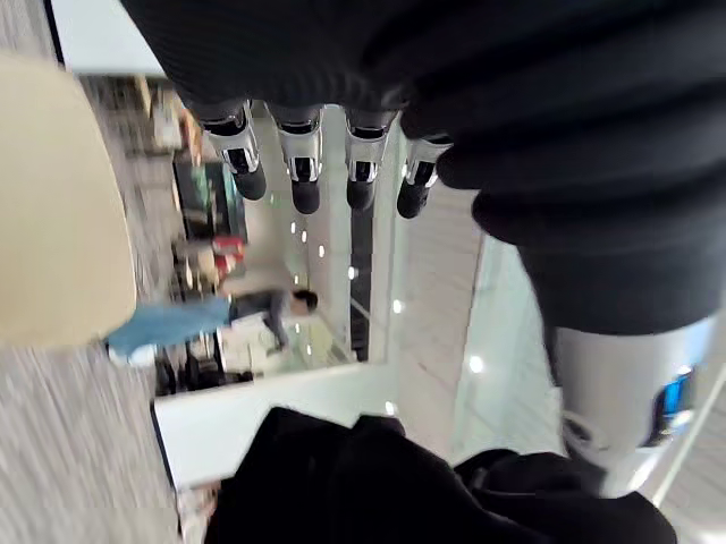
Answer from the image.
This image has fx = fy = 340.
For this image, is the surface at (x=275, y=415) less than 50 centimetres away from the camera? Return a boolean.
true
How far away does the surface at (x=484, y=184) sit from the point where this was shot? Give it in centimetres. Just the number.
6
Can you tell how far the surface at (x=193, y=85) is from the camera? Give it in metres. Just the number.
0.08
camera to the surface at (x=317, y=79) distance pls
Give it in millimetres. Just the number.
72
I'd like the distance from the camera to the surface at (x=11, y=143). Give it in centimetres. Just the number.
37
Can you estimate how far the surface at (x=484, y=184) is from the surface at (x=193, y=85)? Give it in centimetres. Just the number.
7
